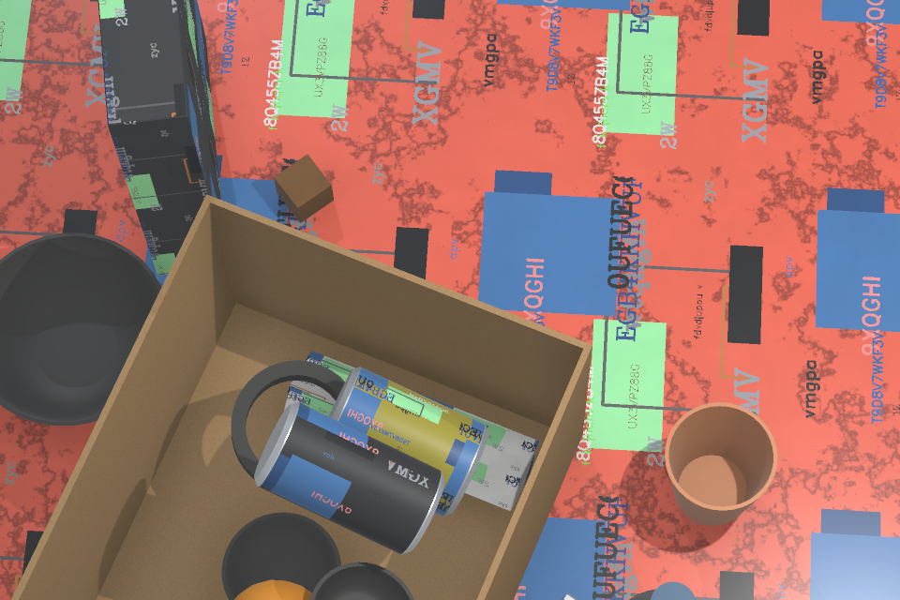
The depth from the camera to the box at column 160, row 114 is 6.3 ft.
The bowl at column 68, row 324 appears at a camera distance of 7.2 ft.
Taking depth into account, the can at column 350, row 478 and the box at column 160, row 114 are 0.9 ft apart.
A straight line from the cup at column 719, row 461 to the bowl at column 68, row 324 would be 1.7 ft long.
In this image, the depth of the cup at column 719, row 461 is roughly 7.0 ft.
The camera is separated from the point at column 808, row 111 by 7.4 ft.
